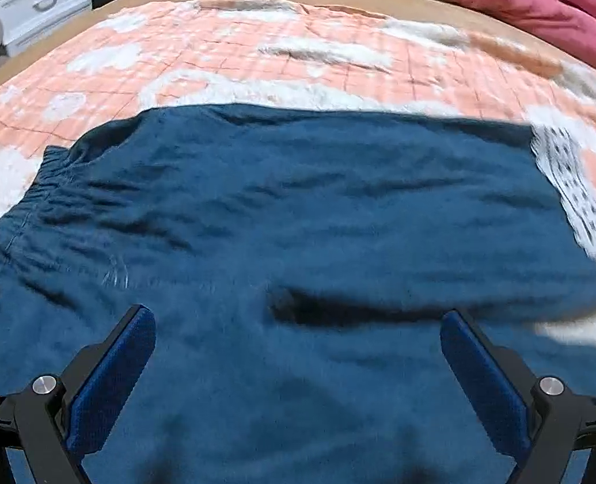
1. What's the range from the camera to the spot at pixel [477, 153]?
about 0.270m
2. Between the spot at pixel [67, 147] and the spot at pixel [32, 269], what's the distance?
about 0.167m
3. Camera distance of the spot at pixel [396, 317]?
about 0.176m
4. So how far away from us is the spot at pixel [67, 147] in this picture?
about 0.294m
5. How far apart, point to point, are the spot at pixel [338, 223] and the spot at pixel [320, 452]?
about 0.141m
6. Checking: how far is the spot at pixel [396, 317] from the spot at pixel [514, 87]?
about 0.388m
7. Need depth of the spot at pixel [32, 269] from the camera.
about 0.186m
